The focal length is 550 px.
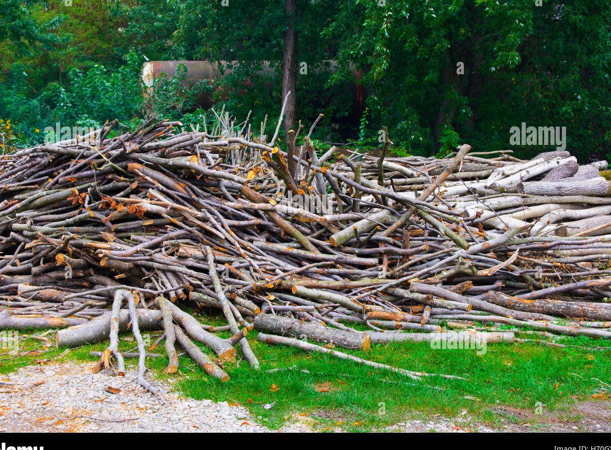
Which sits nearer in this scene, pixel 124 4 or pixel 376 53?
pixel 376 53

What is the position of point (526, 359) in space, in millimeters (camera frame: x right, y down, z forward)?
(2053, 1253, 5105)

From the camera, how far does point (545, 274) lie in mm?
6604

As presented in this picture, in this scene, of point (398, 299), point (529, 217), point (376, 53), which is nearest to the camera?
point (398, 299)

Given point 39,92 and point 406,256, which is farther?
point 39,92

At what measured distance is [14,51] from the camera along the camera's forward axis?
23.4m

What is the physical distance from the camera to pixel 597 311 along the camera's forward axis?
5977mm

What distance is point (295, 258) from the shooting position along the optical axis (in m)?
6.71

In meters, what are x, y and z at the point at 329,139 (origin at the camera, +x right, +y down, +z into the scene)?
(0.75, -2.70, 17.49)

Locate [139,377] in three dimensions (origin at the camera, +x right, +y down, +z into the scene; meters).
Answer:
(-1.36, 1.25, 4.50)

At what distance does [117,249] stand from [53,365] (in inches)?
65.4

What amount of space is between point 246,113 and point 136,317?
14.4 metres

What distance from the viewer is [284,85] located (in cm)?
1827

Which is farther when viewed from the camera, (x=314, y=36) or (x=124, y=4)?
(x=124, y=4)

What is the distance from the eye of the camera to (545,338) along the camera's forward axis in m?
5.56

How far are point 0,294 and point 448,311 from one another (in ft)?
16.7

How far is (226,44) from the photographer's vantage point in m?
18.7

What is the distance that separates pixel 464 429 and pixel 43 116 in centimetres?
1779

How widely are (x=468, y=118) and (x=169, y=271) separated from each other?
40.4 ft

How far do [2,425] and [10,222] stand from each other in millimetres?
3707

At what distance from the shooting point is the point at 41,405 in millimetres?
4133

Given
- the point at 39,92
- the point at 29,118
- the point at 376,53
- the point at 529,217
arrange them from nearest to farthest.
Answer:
the point at 529,217 < the point at 376,53 < the point at 29,118 < the point at 39,92

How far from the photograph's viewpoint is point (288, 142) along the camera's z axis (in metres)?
6.44
